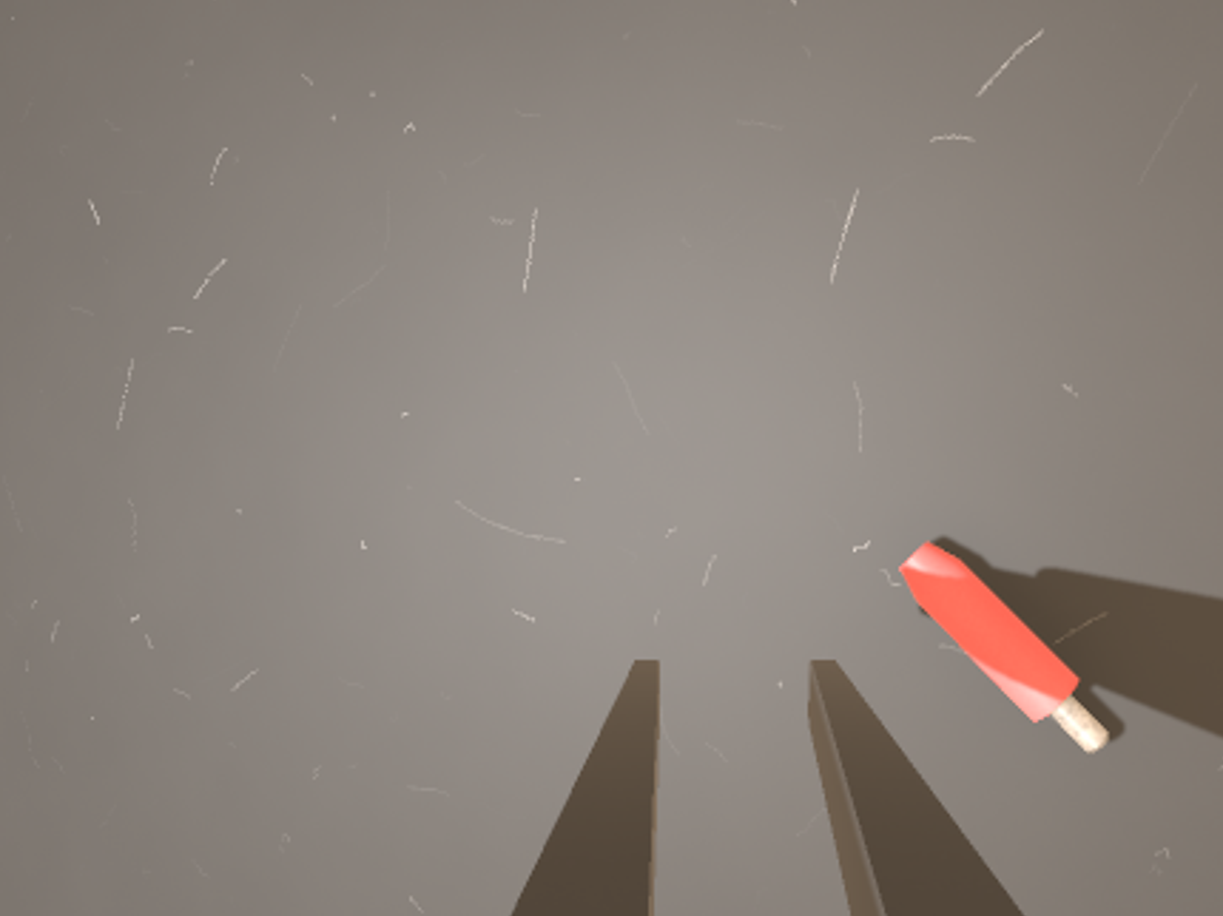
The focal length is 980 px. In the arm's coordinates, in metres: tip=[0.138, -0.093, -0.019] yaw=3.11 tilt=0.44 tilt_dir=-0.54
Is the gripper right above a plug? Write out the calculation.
Plug: at (999, 644)
Where the gripper would land: (837, 595)
Error right in the image ≈ 0.034 m
Error up in the image ≈ -0.004 m
Image right, in the arm's axes = (cos(yaw), sin(yaw)) = (cos(3.11), sin(3.11)) = (-1.000, 0.032)
Image up, in the arm's axes = (-sin(yaw), cos(yaw)) = (-0.032, -1.000)
Move = error right * image right + error up * image up = 0.034 * (-1.000, 0.032) + (-0.004) * (-0.032, -1.000) = (-0.034, 0.005) m
Target = tip + move = (0.138, -0.093) + (-0.034, 0.005) = (0.104, -0.088) m
Length of the move = sqrt((-0.034)^2 + 0.005^2) = 0.034 m
Lined up (within 0.02 m)? 0.034 >= 0.02, so no
